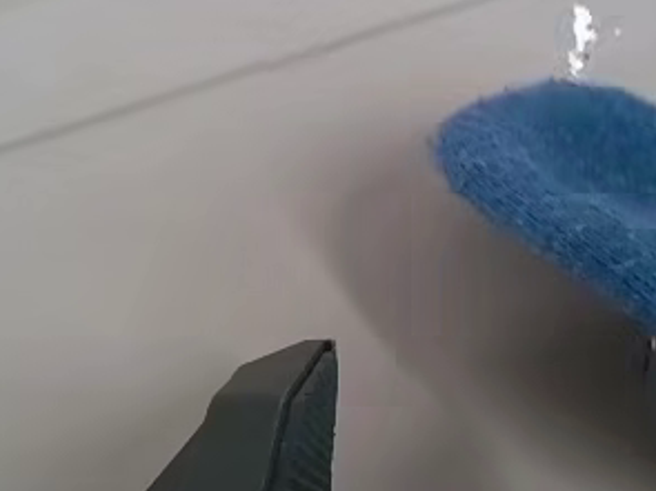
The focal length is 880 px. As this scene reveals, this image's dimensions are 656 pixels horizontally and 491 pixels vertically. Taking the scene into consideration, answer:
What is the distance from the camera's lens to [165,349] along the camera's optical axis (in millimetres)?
118

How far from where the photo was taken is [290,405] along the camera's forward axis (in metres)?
0.086

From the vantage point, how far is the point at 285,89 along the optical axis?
15.7 cm

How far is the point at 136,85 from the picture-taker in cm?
15.1

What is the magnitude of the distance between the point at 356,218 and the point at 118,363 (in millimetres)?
44

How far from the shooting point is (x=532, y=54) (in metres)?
0.180

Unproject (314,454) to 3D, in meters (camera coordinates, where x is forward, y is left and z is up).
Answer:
(0.092, 0.001, -0.022)

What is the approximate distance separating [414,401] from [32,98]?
7.8cm

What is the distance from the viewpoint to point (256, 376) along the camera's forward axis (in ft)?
0.336

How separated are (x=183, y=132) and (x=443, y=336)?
0.179 ft

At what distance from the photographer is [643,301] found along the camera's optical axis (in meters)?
0.110

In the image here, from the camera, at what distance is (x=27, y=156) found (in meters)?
0.137

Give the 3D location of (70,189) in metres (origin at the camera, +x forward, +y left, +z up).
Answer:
(0.134, 0.038, 0.008)

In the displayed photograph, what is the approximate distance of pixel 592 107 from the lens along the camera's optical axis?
0.469 feet

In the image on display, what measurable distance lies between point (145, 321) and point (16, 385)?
0.018 m

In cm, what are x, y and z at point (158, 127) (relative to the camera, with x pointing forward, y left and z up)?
(14.6, 2.7, 1.9)
